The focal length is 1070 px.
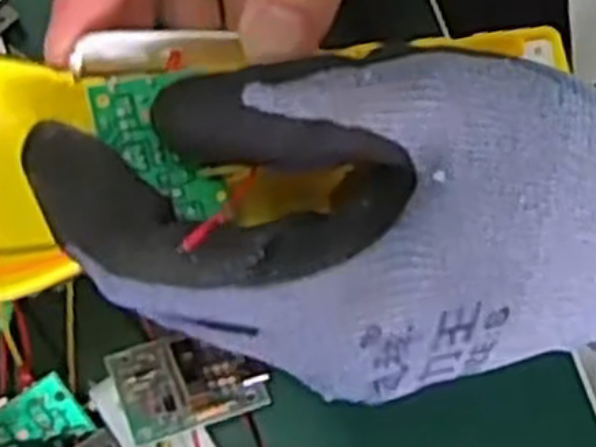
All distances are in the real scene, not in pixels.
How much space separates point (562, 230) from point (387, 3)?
4.22 inches

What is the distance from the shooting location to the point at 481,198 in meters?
0.217

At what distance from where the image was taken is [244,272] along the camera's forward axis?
0.702ft

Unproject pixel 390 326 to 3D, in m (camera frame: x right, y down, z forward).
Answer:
(0.019, 0.021, 0.220)

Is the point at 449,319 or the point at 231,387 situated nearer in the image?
the point at 449,319

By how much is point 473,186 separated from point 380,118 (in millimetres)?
24

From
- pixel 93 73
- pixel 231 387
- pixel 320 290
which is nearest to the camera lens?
pixel 320 290

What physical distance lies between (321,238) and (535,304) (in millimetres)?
50

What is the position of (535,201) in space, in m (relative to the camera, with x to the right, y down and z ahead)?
(0.049, -0.005, 0.219)

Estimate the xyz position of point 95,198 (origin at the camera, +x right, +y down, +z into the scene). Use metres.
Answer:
(-0.041, -0.005, 0.222)

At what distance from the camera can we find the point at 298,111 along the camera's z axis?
22.3 cm

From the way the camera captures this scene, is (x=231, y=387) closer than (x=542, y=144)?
No

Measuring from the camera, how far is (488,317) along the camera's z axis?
0.227m

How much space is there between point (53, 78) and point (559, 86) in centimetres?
11.1

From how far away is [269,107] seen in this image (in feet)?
0.733

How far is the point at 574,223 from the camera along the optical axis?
0.221 metres

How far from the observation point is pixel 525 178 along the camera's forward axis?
21.8 cm

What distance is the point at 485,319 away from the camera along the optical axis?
0.745 ft

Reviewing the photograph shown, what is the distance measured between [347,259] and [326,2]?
64mm

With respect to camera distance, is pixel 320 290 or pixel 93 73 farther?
pixel 93 73

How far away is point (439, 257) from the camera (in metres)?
0.217

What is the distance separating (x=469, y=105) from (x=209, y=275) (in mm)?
63

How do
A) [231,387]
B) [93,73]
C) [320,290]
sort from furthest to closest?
[231,387] > [93,73] > [320,290]
